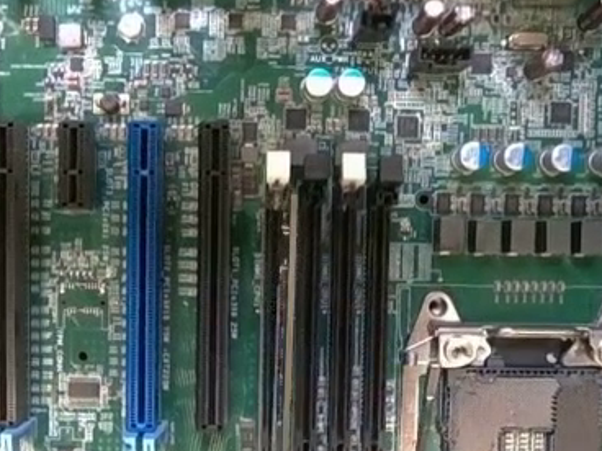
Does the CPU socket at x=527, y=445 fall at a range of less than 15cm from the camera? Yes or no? no
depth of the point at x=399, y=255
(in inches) 7.8in
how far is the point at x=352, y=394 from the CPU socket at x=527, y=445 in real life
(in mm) 56mm
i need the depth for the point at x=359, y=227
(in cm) 19.4cm
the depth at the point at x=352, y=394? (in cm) 19.3cm
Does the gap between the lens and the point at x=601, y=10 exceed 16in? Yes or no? no
